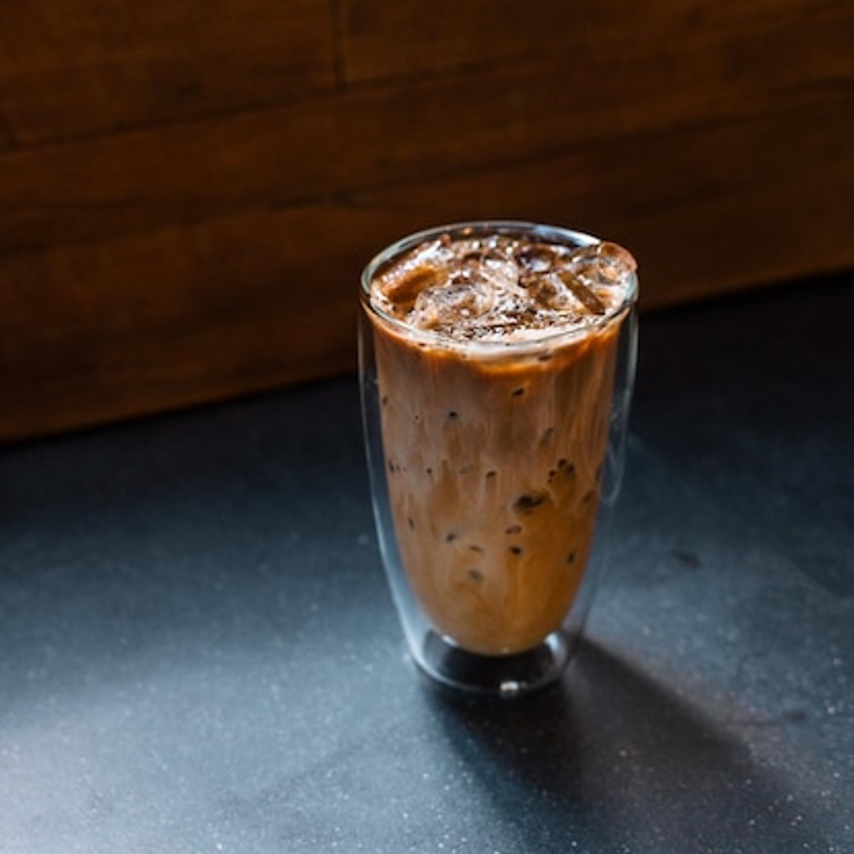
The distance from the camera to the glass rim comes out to 71.2 centimeters.
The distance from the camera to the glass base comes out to 79.1 centimeters.
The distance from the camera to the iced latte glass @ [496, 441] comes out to 73.0 centimeters.
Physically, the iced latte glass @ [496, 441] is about 14.5 centimeters in length.
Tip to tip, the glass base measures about 4.8 centimeters.
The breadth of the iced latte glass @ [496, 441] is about 7.9 centimeters.
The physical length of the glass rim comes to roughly 8.7 centimeters.
